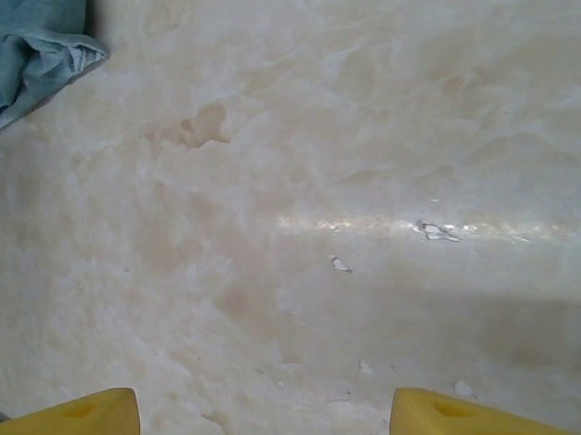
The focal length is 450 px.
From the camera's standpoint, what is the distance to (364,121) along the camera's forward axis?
0.766ft

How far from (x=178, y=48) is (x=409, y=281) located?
0.215m

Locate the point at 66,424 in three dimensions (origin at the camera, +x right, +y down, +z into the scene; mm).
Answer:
(-37, 34, 70)

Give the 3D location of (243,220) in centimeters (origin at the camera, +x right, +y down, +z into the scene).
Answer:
(-2.9, 0.2, 27.5)

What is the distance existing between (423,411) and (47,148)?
412mm

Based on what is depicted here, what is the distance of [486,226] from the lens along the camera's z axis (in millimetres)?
202

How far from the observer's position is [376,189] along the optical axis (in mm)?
230

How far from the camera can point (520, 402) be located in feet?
0.634

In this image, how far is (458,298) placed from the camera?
20.8cm

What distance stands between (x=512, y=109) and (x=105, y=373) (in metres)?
0.335

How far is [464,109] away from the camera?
0.683ft

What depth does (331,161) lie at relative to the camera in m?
0.243

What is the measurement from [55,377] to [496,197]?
1.279ft

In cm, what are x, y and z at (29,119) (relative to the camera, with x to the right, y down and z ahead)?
(-24.7, -9.3, 41.4)

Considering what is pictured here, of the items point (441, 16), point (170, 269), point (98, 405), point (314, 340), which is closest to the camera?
point (98, 405)

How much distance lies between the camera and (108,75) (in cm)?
34.8

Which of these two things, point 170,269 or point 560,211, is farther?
point 170,269

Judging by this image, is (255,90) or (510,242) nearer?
(510,242)

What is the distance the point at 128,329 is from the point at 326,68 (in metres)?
0.237

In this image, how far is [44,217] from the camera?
0.401 metres

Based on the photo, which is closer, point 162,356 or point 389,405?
point 389,405

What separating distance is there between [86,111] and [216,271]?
0.613 feet

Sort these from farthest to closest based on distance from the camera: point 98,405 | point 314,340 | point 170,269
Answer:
1. point 170,269
2. point 314,340
3. point 98,405
